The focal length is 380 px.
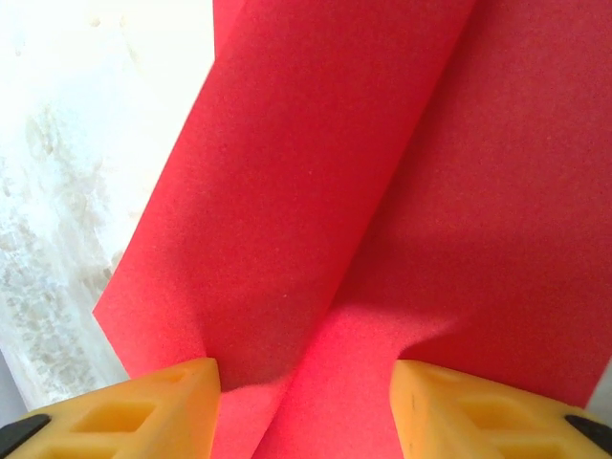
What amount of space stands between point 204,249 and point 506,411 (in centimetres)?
7.0

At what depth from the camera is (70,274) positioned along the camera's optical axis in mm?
224

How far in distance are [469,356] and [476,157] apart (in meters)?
0.038

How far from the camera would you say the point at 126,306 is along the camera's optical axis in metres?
0.102

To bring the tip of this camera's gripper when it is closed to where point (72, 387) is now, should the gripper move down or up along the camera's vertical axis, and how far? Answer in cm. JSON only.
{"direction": "down", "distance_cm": 9.5}

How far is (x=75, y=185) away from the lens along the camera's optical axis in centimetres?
17.8

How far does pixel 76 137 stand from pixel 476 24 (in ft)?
0.532

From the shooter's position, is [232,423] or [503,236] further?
[232,423]

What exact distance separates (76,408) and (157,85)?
91 millimetres

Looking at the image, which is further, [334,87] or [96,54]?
[96,54]

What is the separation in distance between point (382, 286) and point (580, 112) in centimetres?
4.4

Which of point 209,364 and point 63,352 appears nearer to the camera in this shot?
point 209,364

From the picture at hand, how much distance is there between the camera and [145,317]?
0.329ft

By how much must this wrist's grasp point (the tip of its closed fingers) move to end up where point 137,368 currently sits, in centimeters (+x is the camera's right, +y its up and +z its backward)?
(-4.9, -0.3, -1.2)

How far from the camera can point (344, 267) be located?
0.260ft

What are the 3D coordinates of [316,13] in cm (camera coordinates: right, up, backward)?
(0.2, 3.9, -6.7)

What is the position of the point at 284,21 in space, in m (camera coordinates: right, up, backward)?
(-0.004, 0.040, -0.070)

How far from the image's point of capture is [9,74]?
0.187 m

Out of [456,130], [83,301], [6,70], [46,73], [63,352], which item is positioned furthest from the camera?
[63,352]

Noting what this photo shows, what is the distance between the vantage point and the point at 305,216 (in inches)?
3.08

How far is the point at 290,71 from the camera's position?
72mm

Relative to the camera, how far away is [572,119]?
0.183ft

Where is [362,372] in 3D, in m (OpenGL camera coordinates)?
(0.013, -0.032, -0.086)

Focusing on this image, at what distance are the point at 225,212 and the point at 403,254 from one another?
0.131ft

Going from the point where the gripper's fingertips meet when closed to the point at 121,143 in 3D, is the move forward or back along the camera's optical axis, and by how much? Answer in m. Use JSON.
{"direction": "forward", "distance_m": 0.046}

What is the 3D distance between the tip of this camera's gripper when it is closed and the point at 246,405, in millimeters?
20

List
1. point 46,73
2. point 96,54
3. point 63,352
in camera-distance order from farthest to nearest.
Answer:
point 63,352 > point 46,73 > point 96,54
